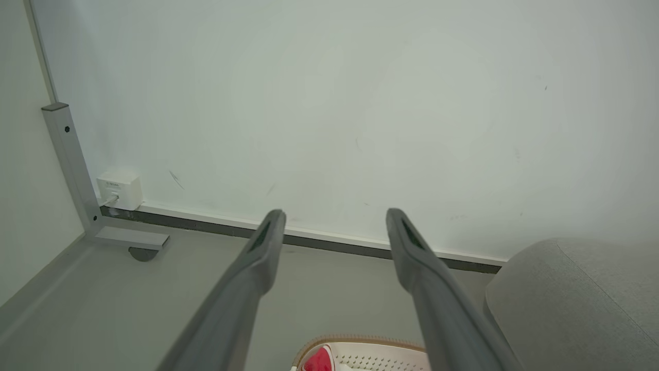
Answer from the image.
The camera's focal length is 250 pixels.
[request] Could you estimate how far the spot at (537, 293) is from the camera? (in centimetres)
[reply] Roughly 50.3 cm.
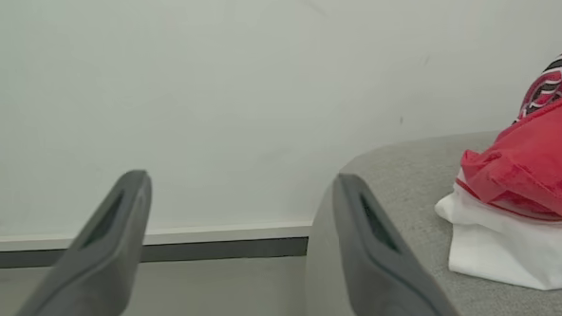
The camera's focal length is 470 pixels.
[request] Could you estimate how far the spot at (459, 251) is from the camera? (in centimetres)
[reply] Roughly 31.6 cm.
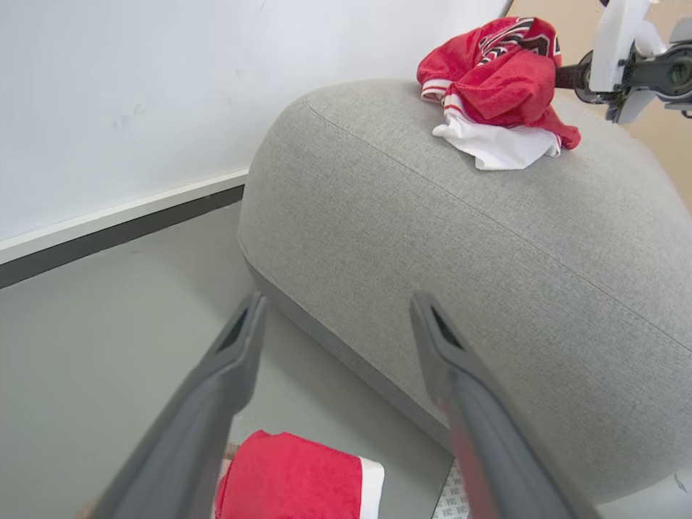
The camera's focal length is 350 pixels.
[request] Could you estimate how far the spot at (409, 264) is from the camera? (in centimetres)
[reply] Roughly 35.1 cm.
